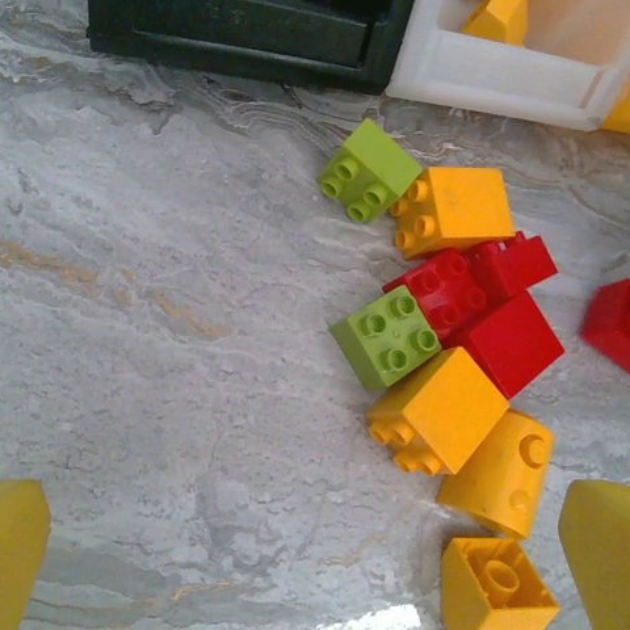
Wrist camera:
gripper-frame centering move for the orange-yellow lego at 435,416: right: 49 millimetres, then down: 45 millimetres
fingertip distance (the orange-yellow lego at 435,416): 111 millimetres
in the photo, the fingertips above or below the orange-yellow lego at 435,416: below
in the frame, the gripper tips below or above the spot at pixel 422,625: above
